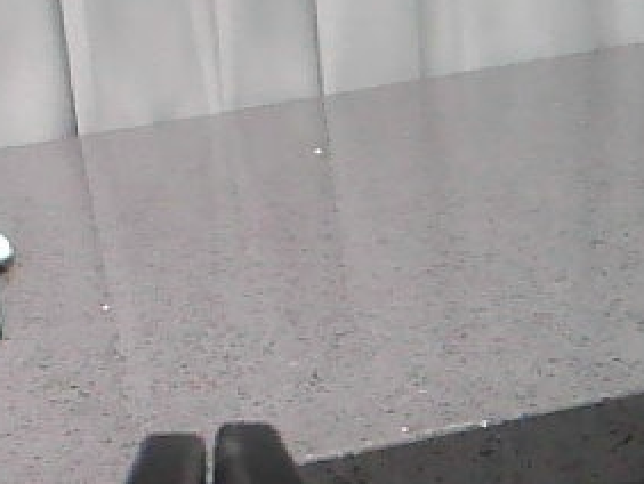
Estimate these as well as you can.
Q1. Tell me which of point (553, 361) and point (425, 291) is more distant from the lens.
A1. point (425, 291)

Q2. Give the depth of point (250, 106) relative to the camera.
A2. 1.039 m

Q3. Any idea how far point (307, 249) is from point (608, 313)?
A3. 0.181 m

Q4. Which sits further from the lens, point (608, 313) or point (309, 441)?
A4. point (608, 313)

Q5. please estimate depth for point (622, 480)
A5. 0.460 m

